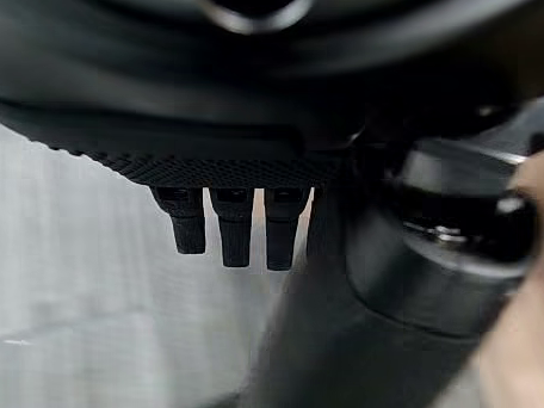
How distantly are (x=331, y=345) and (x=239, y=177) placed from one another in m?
0.045

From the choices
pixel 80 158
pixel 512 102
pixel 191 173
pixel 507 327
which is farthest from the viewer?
pixel 80 158

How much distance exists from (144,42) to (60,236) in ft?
1.973

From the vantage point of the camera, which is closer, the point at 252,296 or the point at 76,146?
the point at 76,146

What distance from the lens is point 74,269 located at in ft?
1.772

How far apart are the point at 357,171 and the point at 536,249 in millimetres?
32

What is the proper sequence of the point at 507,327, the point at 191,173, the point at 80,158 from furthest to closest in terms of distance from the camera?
the point at 80,158, the point at 507,327, the point at 191,173

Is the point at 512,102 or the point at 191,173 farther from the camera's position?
the point at 191,173

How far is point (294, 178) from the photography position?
7.8 cm

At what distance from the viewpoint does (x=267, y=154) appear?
67mm

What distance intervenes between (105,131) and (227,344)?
19.57 inches

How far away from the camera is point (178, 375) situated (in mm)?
488

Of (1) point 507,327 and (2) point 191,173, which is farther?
(1) point 507,327

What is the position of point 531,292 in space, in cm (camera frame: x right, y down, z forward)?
(35.3, 12.1, 48.5)

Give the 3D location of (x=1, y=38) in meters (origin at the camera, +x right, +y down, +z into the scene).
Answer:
(-0.036, -0.022, 0.050)

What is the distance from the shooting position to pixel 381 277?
0.067 m

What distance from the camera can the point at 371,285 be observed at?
69 mm

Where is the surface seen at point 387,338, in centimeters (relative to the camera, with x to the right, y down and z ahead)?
(2.3, 2.7, 7.1)

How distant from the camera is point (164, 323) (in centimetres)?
51.5

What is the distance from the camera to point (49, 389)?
1.547 feet

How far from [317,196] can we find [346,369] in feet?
0.142

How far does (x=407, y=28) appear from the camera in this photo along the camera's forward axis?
48mm

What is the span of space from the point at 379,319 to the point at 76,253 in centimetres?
58.0
